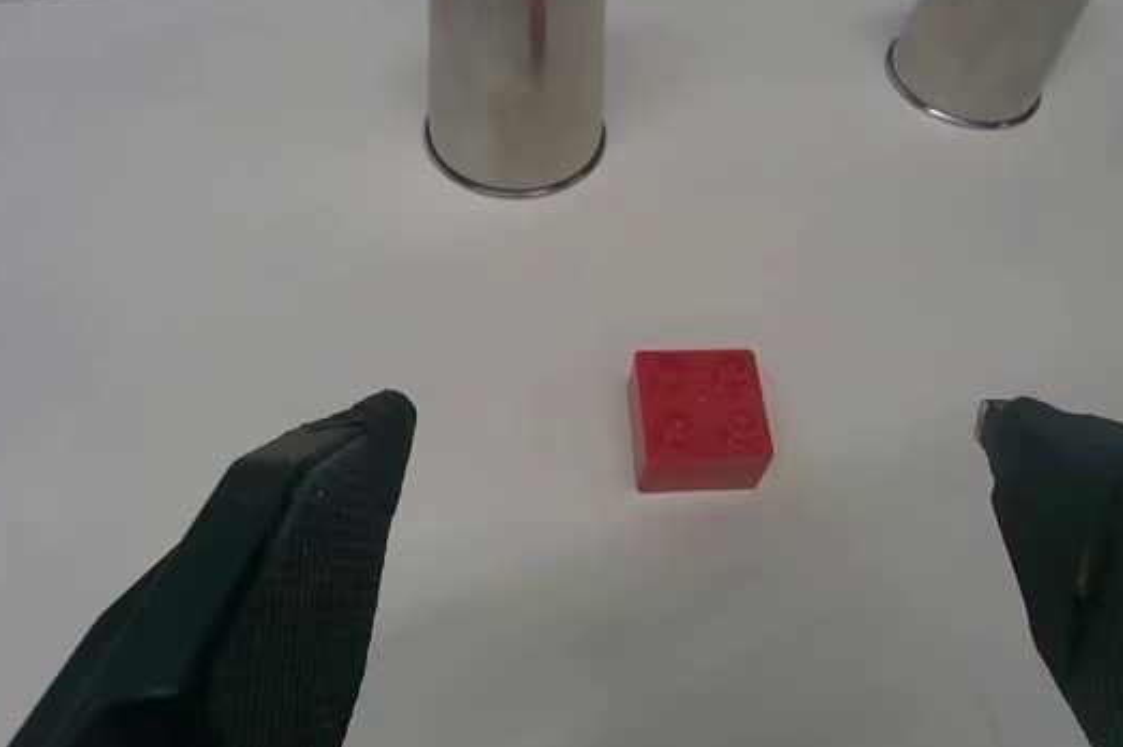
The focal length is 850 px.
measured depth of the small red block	20cm
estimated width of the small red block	3cm
